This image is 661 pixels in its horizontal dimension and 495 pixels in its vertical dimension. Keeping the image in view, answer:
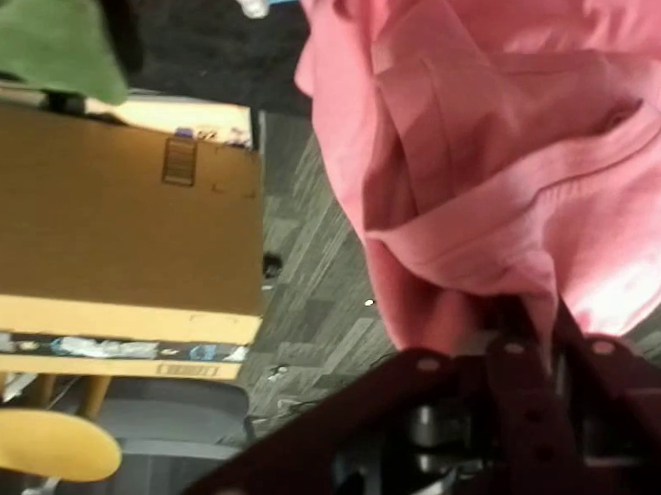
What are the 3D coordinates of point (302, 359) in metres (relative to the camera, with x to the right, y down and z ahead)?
(-0.120, 0.510, 2.830)

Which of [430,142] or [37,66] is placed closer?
[430,142]

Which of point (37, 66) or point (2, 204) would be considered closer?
point (37, 66)

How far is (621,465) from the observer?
0.305ft

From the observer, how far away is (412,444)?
0.393 ft

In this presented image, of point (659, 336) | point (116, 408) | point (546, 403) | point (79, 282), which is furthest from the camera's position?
point (659, 336)

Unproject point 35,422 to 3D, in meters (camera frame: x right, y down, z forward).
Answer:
(-0.498, 0.301, 1.133)

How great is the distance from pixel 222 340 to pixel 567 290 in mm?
715

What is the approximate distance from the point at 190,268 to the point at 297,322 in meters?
1.758

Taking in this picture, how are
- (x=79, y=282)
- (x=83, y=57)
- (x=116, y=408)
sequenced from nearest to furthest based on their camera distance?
(x=83, y=57)
(x=79, y=282)
(x=116, y=408)

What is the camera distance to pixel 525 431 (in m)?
0.090

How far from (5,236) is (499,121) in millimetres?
718

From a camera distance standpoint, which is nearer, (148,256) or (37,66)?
(37,66)

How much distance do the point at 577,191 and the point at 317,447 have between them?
3.63 inches

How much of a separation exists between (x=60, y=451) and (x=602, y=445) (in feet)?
4.380

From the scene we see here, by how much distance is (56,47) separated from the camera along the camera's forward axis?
0.294 m

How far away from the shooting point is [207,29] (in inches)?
12.45

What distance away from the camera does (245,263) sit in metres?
0.791

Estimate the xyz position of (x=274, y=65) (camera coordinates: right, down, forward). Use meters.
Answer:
(-0.029, -0.098, 0.334)

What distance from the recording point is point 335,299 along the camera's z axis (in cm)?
235.2

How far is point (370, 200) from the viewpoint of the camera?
159 mm

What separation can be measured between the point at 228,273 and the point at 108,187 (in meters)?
0.176

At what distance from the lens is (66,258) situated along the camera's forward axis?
2.445ft
